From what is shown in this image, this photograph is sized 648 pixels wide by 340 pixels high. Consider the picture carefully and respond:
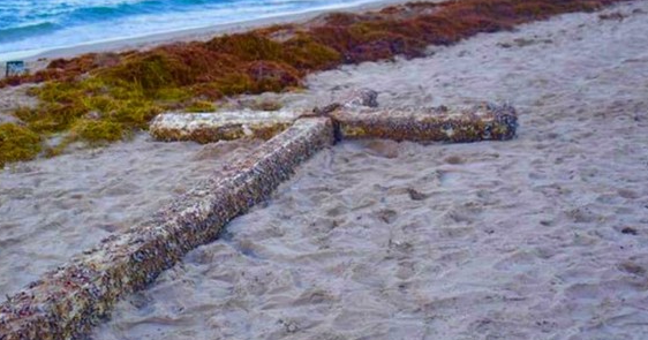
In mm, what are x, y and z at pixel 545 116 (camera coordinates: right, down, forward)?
(2087, -496, 7082)

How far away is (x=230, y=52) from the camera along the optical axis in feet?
32.6

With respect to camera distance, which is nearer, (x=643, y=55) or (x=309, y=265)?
(x=309, y=265)

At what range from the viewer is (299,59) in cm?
1006

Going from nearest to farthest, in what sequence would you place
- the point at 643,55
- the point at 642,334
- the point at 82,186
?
1. the point at 642,334
2. the point at 82,186
3. the point at 643,55

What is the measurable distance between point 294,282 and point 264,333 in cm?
53

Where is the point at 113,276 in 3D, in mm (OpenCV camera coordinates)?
(-1069, 539, 3526)

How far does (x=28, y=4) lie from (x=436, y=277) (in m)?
18.0

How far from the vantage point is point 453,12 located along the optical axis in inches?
543

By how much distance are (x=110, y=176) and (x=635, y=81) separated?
5.80 meters

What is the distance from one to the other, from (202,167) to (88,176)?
94 cm

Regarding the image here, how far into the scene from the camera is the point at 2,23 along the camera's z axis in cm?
1609

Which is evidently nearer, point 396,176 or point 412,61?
point 396,176

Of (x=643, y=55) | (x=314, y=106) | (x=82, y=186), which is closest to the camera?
(x=82, y=186)

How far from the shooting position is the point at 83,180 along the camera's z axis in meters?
5.60

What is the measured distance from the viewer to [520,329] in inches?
135

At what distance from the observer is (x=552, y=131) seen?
656 cm

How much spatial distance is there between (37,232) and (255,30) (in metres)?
8.92

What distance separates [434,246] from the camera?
4323 mm

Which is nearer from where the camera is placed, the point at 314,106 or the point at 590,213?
the point at 590,213

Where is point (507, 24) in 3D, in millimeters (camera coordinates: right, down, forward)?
(3138, -2493, 12879)

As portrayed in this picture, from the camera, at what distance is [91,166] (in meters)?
5.97

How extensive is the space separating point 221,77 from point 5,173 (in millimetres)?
3623
